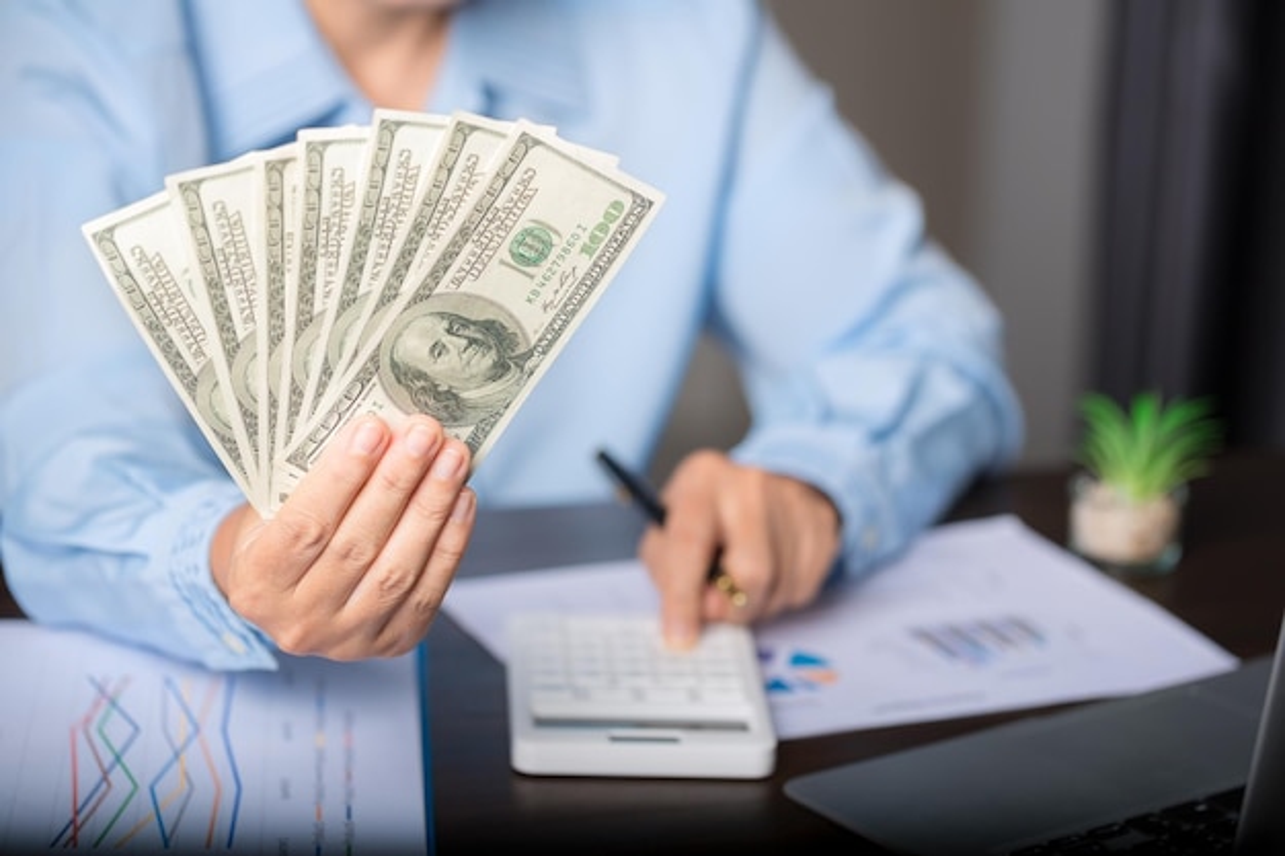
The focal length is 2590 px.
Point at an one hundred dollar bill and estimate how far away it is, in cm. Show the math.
Pixel: (491, 298)
Edge pixels: (282, 499), (614, 171)
Span in the image = √((614 − 282)² + (499 − 171)²) = 467 px
Actual span ≈ 17.0 cm
Depth = focal length × actual span ÷ span in the image = 2590 × 17.0 ÷ 467 = 94.3 cm
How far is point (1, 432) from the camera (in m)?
1.148
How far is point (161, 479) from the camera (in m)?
1.122
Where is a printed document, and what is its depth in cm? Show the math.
Pixel: (912, 633)
Edge pixels: (450, 614), (1232, 657)
Span in the image = √((1232 − 450)² + (657 − 614)²) = 783 px
Actual span ≈ 35.9 cm
Depth = focal length × actual span ÷ span in the image = 2590 × 35.9 ÷ 783 = 118.7 cm
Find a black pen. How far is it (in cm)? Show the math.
Pixel: (657, 518)
Edge pixels: (598, 450), (744, 604)
Span in the image = √((744 − 598)² + (604 − 450)²) = 212 px
Actual span ≈ 10.1 cm
Depth = focal length × actual span ÷ span in the image = 2590 × 10.1 ÷ 212 = 123.4 cm
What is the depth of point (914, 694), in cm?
110.6
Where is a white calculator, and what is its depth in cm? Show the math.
Pixel: (635, 701)
Edge pixels: (508, 682), (770, 719)
Span in the image = √((770 − 508)² + (719 − 682)²) = 265 px
Actual span ≈ 10.8 cm
Depth = focal length × actual span ÷ span in the image = 2590 × 10.8 ÷ 265 = 105.6 cm
